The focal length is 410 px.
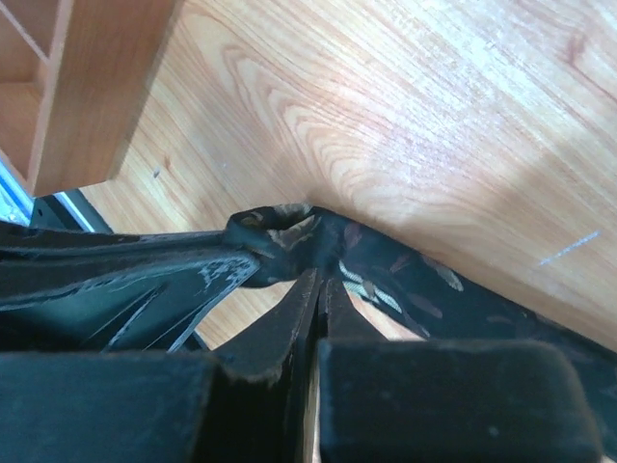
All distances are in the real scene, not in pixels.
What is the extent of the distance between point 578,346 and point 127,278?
16.3 cm

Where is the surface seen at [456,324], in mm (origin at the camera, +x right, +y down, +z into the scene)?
(58, 36, 158)

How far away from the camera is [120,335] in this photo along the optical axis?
162mm

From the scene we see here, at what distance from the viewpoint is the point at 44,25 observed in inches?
8.06

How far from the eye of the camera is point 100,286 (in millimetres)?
147

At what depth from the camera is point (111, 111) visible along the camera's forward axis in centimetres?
23.6

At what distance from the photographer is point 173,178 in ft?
0.822

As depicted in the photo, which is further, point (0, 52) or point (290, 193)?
point (0, 52)

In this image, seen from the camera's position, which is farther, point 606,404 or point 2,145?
point 2,145

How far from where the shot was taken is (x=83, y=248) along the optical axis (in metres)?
0.151

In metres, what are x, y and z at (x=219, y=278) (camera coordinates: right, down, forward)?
(-0.035, 0.019, 0.168)

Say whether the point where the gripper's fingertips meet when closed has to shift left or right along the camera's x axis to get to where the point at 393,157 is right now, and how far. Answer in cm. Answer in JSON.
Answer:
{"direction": "right", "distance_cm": 3.0}

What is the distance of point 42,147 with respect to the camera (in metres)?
0.224

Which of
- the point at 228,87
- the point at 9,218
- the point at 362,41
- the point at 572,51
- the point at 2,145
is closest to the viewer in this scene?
the point at 572,51

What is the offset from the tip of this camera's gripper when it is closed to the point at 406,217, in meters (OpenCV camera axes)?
(0.037, -0.023, 0.023)

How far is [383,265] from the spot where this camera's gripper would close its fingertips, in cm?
3.7

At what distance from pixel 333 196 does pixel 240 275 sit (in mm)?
55

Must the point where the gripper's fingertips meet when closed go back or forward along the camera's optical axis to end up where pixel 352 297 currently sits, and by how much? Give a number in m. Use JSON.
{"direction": "forward", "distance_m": 0.051}

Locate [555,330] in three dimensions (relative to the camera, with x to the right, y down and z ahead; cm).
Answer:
(9.3, 3.7, 14.9)

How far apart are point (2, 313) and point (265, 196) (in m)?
0.116

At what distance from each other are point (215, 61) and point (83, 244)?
10.7 cm

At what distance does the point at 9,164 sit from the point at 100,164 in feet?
0.156

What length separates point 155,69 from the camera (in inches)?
9.03

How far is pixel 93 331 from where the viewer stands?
0.158 m

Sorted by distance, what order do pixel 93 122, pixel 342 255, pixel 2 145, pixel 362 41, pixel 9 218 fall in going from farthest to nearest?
pixel 9 218, pixel 2 145, pixel 93 122, pixel 342 255, pixel 362 41

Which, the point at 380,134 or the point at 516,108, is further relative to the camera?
the point at 380,134

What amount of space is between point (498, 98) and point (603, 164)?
1.59 inches
